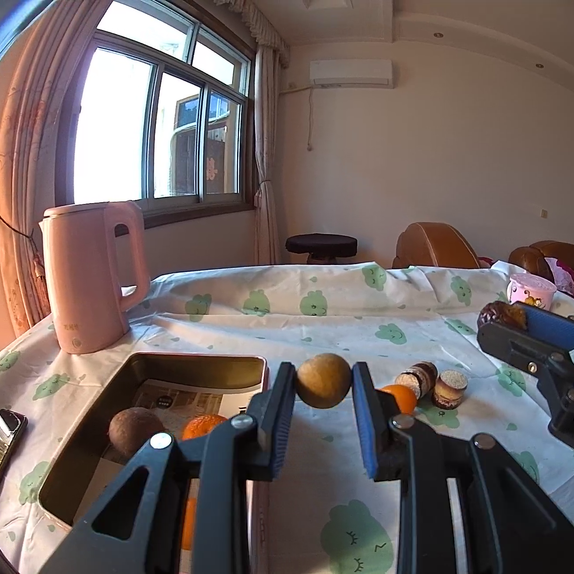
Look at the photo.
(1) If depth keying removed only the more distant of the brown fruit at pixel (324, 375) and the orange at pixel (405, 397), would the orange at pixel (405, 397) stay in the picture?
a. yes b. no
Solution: b
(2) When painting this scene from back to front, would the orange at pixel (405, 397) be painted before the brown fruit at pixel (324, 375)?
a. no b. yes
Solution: b
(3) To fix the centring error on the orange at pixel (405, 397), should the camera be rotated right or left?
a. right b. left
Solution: a
